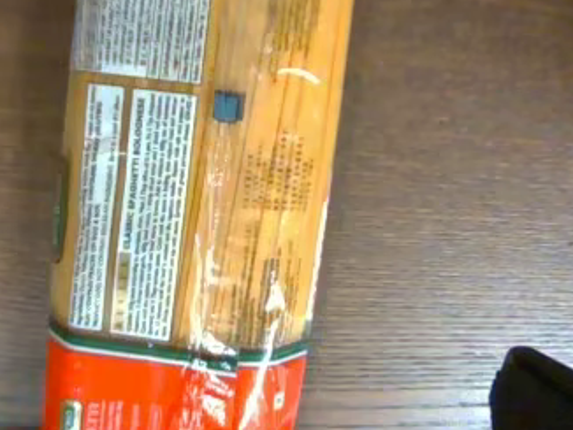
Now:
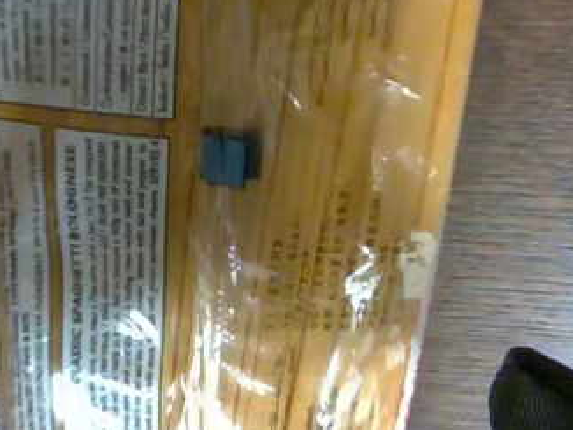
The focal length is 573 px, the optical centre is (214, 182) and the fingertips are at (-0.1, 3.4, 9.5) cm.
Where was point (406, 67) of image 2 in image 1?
[315, 68]
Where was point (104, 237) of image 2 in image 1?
[155, 152]
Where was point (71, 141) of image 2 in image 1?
[142, 95]
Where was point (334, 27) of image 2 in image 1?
[282, 43]
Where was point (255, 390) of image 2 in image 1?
[236, 246]
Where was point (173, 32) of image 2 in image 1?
[203, 40]
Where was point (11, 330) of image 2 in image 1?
[85, 218]
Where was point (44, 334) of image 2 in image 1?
[108, 217]
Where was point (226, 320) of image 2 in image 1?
[222, 201]
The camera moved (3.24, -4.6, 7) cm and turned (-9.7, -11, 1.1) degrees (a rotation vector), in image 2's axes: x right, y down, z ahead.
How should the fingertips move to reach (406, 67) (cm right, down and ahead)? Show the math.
Match in image 1: (315, 68)
Lens distortion: small
With the camera's turn undone = (315, 68) rotated by (9.7, 11, -1.1) degrees = (439, -51)
Parallax in y = -51 - 67 = -118 px
Pixels from centre = -51 - 182 = -233 px
Depth = (focal length · move down - pixels from centre · move ahead) / parallax = (573 · (-4.6) - (-233) · 7) / (-118) = (-2635.8 - (-1631)) / (-118) = -1004.8 / (-118) = 8.5 cm
Right of the camera = (x - centre x) · depth / focal length = (406 - 214) · 8.5 / 573 = 2.8 cm
Down from the camera = (y - centre y) · depth / focal length = (67 - 182) · 8.5 / 573 = -1.7 cm
From the fingertips = (right, down, depth) - fingertips = (2.8, -1.7, 8.5) - (-0.1, 3.4, 9.5) = (2.9, -5.1, -1.0) cm
Is that point where the fingertips would close? no
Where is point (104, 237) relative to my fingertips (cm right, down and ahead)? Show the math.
Match in image 1: (155, 152)
Lens distortion: small
With the camera's turn undone = (155, 152) rotated by (9.7, 11, -1.1) degrees = (264, 53)
Parallax in y = 53 - 237 = -184 px
Pixels from centre = 53 - 182 = -129 px
Depth = (focal length · move down - pixels from centre · move ahead) / parallax = (573 · (-4.6) - (-129) · 7) / (-184) = (-2635.8 - (-903)) / (-184) = -1732.8 / (-184) = 9.4 cm
Right of the camera = (x - centre x) · depth / focal length = (104 - 214) · 9.4 / 573 = -1.8 cm
Down from the camera = (y - centre y) · depth / focal length = (237 - 182) · 9.4 / 573 = 0.9 cm
From the fingertips = (right, down, depth) - fingertips = (-1.8, 0.9, 9.4) - (-0.1, 3.4, 9.5) = (-1.7, -2.5, -0.1) cm
Is that point where the fingertips would close? no
